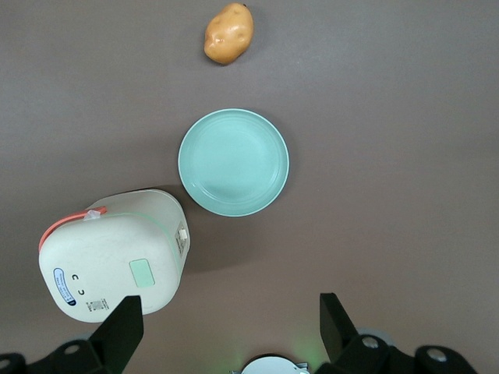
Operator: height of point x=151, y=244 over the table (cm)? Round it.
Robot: approx. 18 centimetres
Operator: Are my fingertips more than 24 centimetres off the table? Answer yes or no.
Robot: yes
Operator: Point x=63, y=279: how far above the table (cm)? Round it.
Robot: approx. 19 centimetres
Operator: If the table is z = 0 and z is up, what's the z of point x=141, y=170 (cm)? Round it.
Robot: approx. 0 centimetres
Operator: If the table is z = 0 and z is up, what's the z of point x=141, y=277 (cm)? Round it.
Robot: approx. 18 centimetres
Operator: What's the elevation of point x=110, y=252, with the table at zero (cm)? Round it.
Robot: approx. 18 centimetres
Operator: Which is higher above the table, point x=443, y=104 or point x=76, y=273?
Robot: point x=76, y=273
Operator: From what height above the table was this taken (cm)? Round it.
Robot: approx. 56 centimetres
